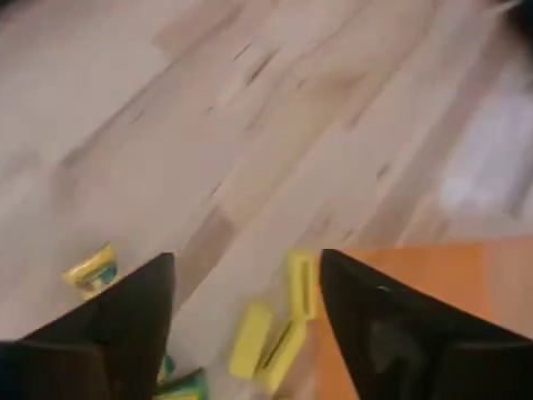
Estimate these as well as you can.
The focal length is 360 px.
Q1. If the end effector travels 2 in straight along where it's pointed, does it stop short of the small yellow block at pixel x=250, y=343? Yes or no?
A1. Yes

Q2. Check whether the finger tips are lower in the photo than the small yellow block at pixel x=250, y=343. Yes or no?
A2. No

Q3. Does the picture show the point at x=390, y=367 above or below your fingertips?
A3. Below

